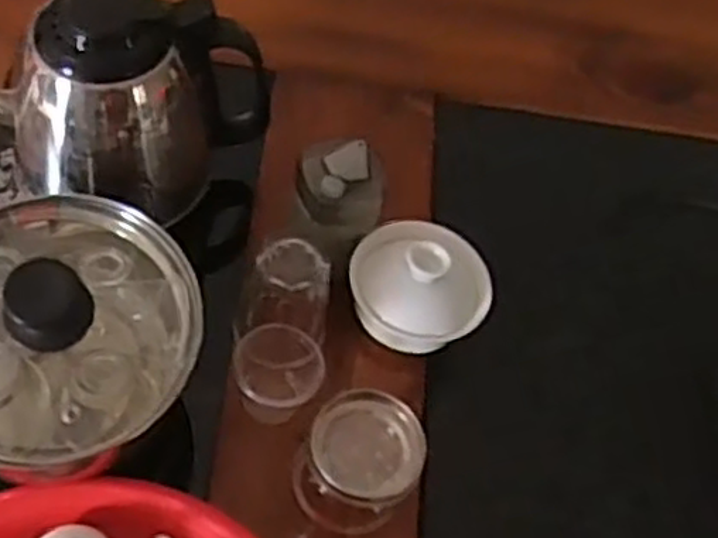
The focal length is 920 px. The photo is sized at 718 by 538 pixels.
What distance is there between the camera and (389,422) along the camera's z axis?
0.507 meters

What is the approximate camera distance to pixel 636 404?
0.601 m

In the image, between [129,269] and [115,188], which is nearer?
[129,269]

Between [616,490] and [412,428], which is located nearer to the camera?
[412,428]

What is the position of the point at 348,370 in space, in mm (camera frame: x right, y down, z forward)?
(-8, 66, 597)

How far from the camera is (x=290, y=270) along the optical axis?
0.540 m

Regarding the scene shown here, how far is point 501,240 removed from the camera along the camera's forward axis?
64.2 centimetres

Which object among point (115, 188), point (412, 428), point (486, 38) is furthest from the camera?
point (486, 38)

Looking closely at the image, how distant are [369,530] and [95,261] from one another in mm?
218

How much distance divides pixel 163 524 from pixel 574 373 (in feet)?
0.898

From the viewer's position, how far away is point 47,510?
48.4 cm

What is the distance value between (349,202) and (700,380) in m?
0.253

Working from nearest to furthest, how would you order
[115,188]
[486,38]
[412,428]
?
[412,428] → [115,188] → [486,38]

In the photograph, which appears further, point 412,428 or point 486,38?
point 486,38

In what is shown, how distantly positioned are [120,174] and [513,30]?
14.53 inches

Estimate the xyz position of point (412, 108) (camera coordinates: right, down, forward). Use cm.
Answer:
(3.7, -12.0, 70.8)

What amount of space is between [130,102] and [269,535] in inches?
10.46

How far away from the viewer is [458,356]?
596 millimetres

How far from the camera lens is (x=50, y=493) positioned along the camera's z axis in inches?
19.20

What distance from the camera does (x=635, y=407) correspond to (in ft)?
1.966

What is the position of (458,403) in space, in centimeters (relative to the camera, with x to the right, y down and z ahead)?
(6.0, 8.4, 58.6)

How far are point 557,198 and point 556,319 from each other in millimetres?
94

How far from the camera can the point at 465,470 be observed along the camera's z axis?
1.861 ft
